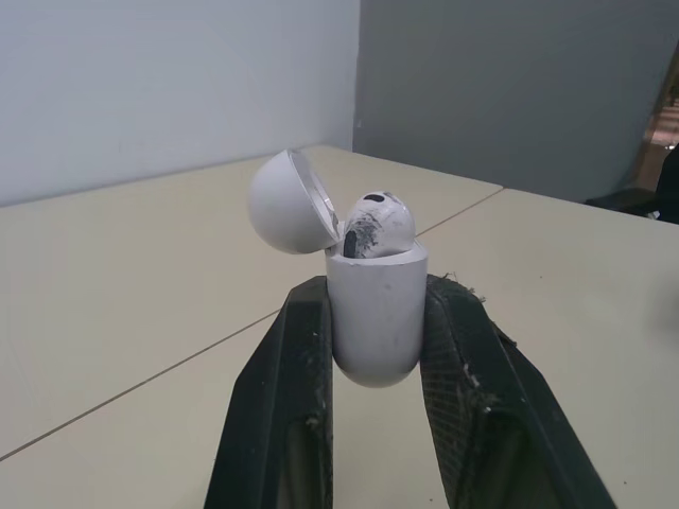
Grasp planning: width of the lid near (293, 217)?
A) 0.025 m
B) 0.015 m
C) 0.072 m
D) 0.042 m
B
